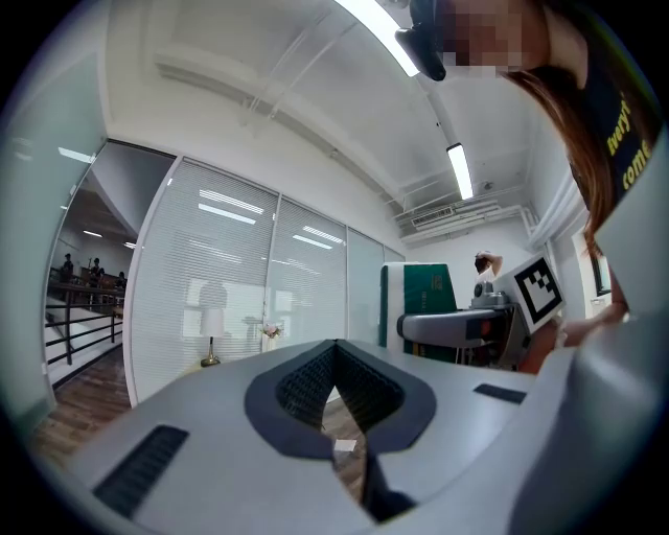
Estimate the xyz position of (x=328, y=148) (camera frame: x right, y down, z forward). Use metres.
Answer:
(-0.106, -1.868, 2.164)

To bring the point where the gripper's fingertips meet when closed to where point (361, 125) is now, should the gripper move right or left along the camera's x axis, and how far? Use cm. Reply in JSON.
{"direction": "right", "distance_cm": 34.4}

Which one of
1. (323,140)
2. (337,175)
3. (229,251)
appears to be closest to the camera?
(229,251)

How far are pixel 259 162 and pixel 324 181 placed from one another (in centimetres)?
96.9

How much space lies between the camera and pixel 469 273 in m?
2.817

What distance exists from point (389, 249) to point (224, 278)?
2.908 metres

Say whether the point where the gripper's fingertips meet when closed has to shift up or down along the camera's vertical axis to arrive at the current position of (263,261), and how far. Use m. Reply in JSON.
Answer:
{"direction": "up", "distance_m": 0.094}

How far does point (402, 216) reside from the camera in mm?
3675

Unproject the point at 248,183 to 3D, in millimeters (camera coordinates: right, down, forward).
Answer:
(-867, -827, 1347)

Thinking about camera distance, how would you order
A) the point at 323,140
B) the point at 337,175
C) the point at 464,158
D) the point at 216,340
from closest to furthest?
the point at 216,340
the point at 464,158
the point at 323,140
the point at 337,175

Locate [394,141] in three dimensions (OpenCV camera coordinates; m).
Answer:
(0.879, -1.856, 1.900)

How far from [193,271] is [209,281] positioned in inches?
5.75

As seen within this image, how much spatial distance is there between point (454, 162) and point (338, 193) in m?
1.658

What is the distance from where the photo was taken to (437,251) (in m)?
3.423

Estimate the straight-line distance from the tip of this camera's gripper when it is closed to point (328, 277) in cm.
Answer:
178.1

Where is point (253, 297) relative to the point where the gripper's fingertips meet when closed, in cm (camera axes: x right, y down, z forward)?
(-71.4, 21.6, 114.7)

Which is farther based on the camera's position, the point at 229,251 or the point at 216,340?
the point at 229,251

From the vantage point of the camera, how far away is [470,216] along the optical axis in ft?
8.166

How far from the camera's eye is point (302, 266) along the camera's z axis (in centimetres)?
165.4

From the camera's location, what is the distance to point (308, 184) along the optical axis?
1925mm

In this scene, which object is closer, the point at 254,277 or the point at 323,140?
the point at 254,277

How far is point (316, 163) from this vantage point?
6.820ft

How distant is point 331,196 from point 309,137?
100.1 centimetres

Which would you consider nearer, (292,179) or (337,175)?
(292,179)

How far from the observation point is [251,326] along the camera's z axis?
47.07 inches

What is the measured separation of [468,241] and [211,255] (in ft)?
14.682

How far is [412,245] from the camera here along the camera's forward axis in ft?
12.796
